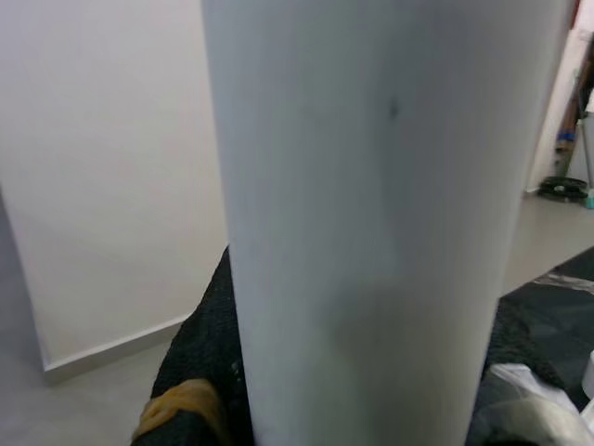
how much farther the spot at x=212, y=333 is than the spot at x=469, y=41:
22 millimetres
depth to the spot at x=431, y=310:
55 millimetres
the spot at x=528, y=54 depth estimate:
47 millimetres
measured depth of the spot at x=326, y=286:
55 millimetres
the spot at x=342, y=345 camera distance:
56 millimetres
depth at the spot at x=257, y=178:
55 millimetres
